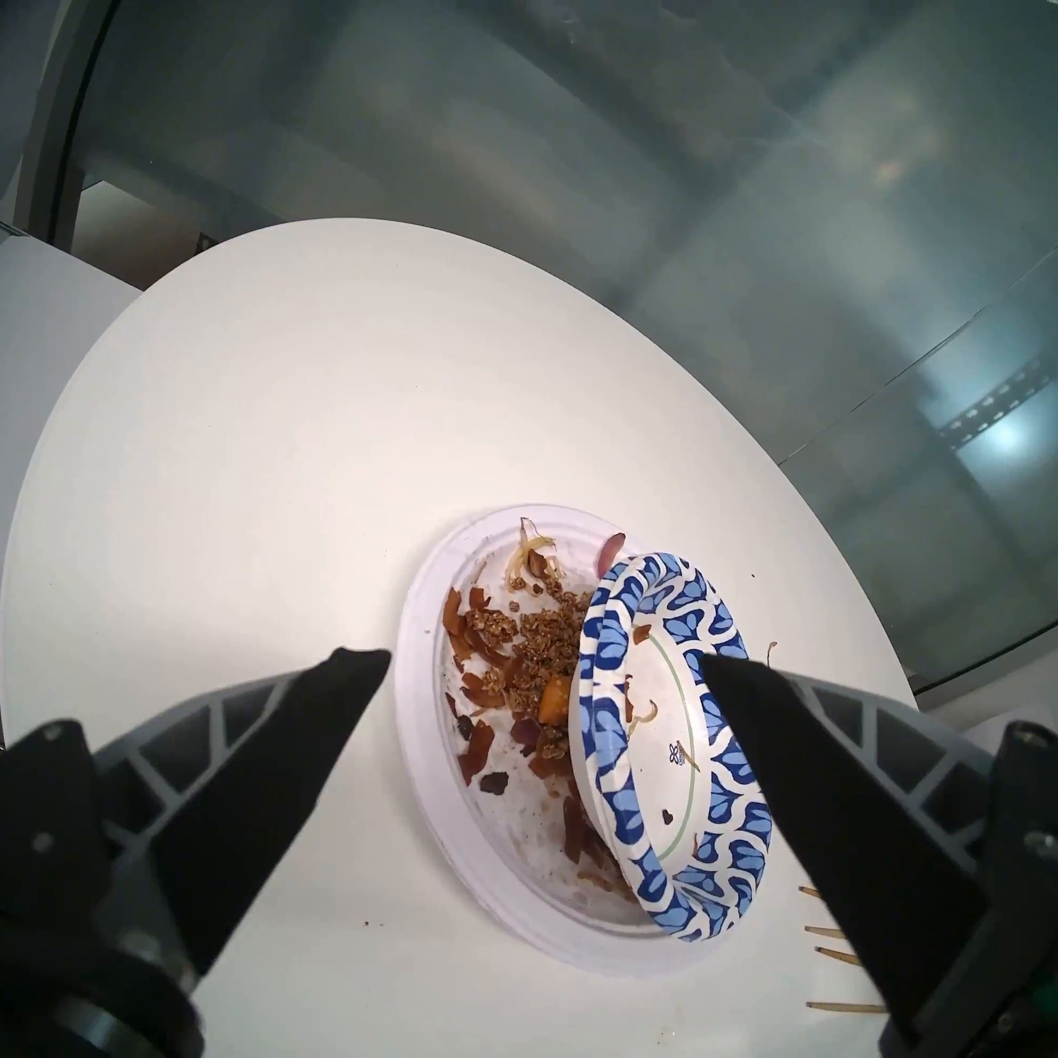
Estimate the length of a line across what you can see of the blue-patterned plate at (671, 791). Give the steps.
Real size ≈ 16.3 cm
Edge pixels: (638, 556), (695, 940)
Apparent size = √((695 − 638)² + (940 − 556)²) = 388 px
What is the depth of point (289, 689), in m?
0.087
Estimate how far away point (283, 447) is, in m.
0.261
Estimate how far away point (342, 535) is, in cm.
25.5
